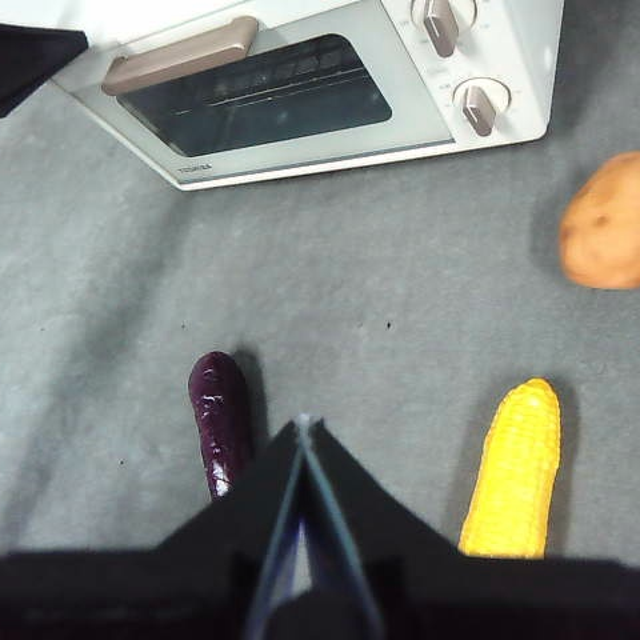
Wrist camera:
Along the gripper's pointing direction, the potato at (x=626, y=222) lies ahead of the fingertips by 23 centimeters.
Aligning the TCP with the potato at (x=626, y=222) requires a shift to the right.
